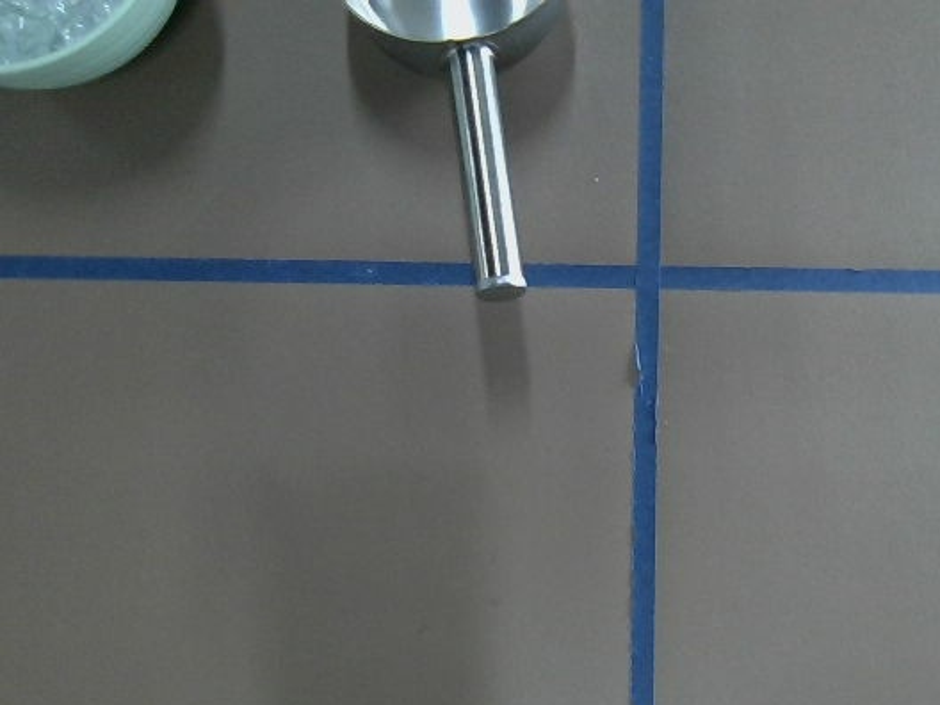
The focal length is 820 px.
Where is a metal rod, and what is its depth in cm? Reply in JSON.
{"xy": [501, 280], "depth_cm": 28.9}
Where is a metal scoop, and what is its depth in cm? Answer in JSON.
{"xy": [465, 36], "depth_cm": 30.0}
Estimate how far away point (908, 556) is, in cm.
34.7
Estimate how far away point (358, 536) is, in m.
0.35
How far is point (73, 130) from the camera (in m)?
0.35
